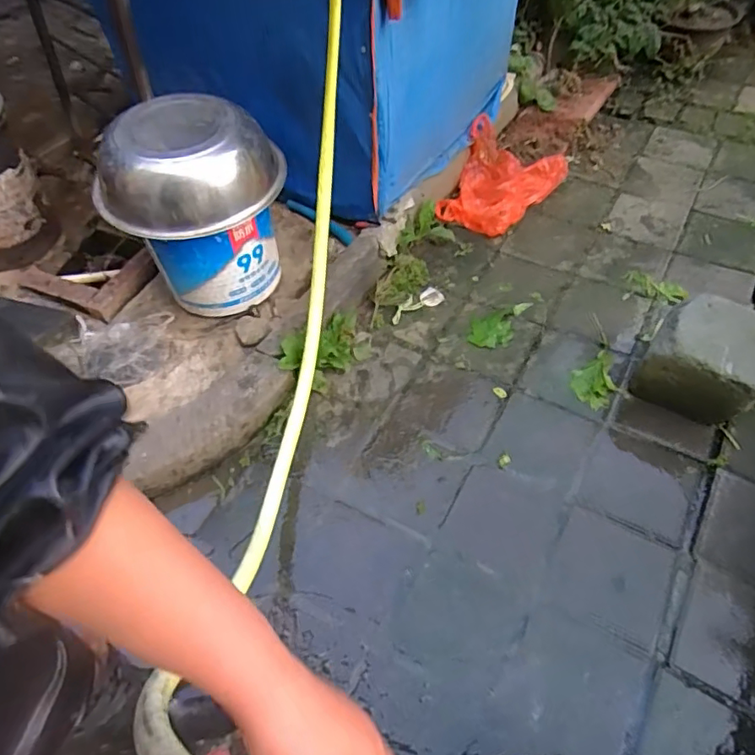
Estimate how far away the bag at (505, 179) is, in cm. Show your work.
Opposite edges: (489, 119), (439, 220)
Actual size: about 29.2 cm
Apparent size = sqrt((489 - 439)^2 + (220 - 119)^2) = 113 px
Focal length: about 550 px
Depth = focal length * actual size / apparent size = 550 * 29.2 / 113 = 142.1 cm
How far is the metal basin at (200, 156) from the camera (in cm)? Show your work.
Opposite edges: (97, 165), (286, 165)
Actual size: about 33.9 cm
Apparent size = 286 - 97 = 189 px
Depth = focal length * actual size / apparent size = 550 * 33.9 / 189 = 98.7 cm
